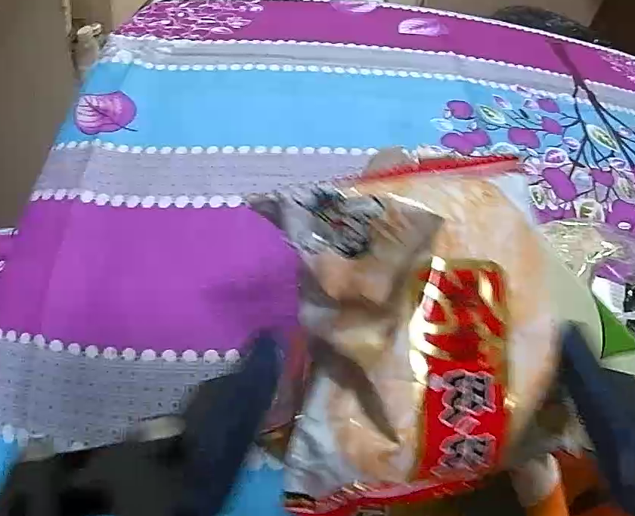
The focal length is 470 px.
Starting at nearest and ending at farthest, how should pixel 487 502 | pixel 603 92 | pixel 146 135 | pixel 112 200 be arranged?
pixel 487 502 < pixel 112 200 < pixel 146 135 < pixel 603 92

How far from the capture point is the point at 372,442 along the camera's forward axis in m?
0.085

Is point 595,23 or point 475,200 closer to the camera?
point 475,200

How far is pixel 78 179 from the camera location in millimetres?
226

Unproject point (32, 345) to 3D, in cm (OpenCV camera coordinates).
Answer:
(-12.8, 4.0, 17.4)

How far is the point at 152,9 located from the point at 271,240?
26.5 centimetres

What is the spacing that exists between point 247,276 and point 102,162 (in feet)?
0.365

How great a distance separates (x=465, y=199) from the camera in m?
0.102

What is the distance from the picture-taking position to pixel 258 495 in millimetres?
154

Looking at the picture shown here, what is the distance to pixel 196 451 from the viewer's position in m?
0.073

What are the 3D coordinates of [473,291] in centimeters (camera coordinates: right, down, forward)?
(3.2, 0.7, 9.1)

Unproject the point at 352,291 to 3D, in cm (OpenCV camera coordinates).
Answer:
(0.7, 0.7, 9.9)

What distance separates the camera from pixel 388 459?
8.4 cm

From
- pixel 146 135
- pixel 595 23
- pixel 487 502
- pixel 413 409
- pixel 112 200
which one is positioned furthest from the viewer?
pixel 595 23

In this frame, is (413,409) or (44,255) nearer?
(413,409)

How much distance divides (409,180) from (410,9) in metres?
0.339

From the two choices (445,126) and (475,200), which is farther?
(445,126)

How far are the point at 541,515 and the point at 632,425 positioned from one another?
65mm

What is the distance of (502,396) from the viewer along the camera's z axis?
85 millimetres

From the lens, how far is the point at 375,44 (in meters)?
0.325

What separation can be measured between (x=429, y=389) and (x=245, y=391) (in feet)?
0.117

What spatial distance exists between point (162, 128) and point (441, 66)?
0.205 m

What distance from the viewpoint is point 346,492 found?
3.38 inches
